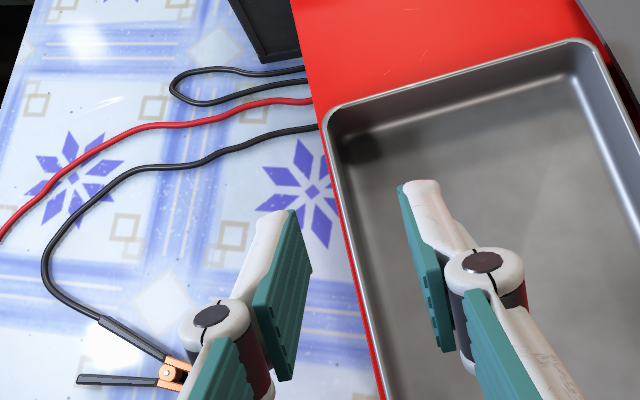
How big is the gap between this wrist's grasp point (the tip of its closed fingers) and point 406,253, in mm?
80

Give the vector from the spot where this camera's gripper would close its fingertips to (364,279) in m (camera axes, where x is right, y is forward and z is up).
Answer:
(0.007, 0.051, -0.015)

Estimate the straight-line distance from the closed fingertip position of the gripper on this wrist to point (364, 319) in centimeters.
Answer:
8.2

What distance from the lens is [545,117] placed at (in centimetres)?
25.3

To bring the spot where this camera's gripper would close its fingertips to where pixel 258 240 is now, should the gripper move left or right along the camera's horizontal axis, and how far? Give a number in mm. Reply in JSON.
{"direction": "left", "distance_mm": 29}

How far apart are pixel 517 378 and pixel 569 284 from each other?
157 millimetres

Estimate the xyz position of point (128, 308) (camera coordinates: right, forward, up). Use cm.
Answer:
(-14.6, 42.6, -8.2)

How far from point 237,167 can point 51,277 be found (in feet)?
0.566

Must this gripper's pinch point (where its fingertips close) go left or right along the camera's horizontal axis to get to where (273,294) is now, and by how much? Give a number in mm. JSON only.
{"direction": "left", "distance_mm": 22}

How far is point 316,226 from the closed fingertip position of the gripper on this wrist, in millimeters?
246

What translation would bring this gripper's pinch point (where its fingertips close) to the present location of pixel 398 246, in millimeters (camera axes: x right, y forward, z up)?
(24, 77, -4)

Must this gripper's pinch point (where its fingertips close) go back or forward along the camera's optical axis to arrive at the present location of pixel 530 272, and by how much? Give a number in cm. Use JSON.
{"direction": "forward", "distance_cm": 6.3}

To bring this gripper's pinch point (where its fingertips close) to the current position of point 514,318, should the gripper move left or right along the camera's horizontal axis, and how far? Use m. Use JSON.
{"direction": "right", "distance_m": 0.029}

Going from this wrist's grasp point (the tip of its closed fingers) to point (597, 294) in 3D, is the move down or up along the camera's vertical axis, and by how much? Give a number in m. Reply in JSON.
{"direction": "down", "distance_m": 0.022}

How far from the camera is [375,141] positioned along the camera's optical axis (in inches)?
10.48

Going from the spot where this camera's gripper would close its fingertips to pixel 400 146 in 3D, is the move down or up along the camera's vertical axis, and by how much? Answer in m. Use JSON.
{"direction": "up", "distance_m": 0.042}

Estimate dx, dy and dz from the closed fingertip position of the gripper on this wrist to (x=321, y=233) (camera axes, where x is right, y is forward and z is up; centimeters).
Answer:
(-0.9, 24.3, -0.8)

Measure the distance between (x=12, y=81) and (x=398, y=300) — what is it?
450 millimetres

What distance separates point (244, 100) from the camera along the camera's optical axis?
0.463m

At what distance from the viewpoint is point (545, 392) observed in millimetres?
85
